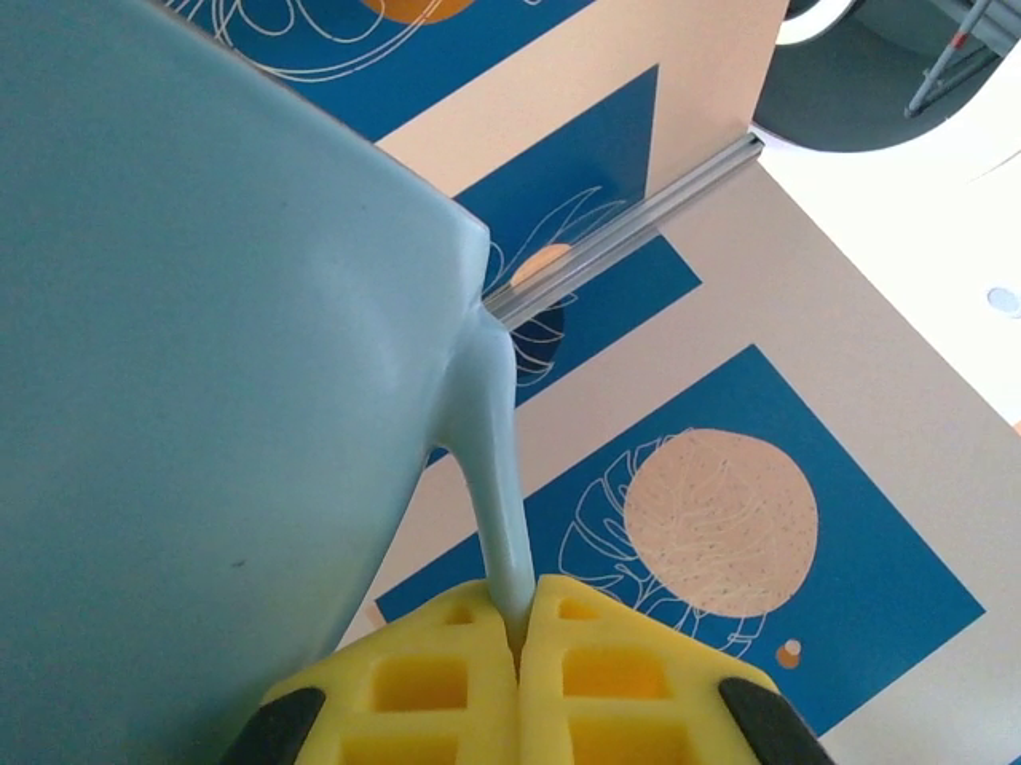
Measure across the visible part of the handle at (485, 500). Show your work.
Real span ≈ 3.8 cm
Edges: (470, 318), (495, 604)
Span in pixels = √((495 − 470)² + (604 − 318)²) = 287 px
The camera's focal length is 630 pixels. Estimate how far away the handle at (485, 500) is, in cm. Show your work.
Depth = focal length × real span / span in pixels = 630 × 3.8 / 287 = 8.3 cm
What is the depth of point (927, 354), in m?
0.827
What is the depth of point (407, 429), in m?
0.085
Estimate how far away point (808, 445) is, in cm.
81.1
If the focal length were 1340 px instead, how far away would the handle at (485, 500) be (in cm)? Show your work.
Depth = focal length × real span / span in pixels = 1340 × 3.8 / 287 = 17.7 cm
